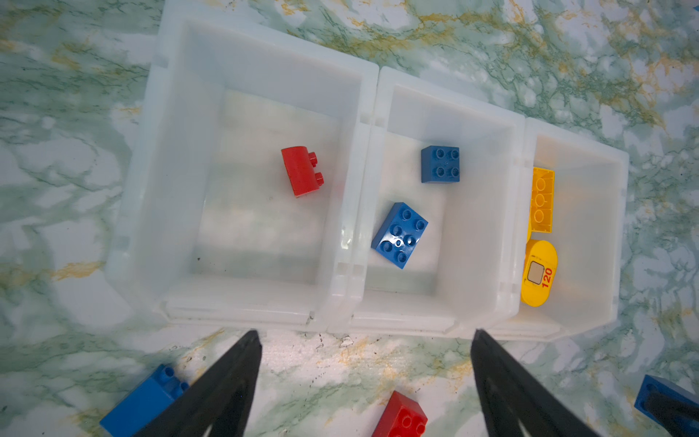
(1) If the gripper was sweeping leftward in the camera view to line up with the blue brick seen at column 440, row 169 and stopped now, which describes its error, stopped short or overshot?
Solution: overshot
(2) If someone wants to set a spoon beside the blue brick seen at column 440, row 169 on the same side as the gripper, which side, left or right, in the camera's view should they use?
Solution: left
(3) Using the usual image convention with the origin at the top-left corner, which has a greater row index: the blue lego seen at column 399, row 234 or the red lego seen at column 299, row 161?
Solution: the blue lego
